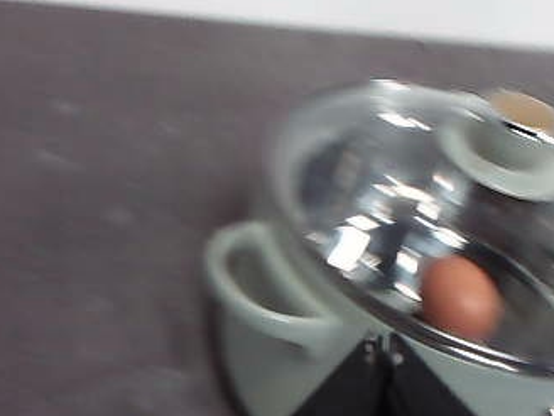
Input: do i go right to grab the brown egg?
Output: yep
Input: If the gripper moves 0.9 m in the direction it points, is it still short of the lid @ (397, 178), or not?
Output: nope
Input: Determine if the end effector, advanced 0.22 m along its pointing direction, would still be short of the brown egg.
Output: yep
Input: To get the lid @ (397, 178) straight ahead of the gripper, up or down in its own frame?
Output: down
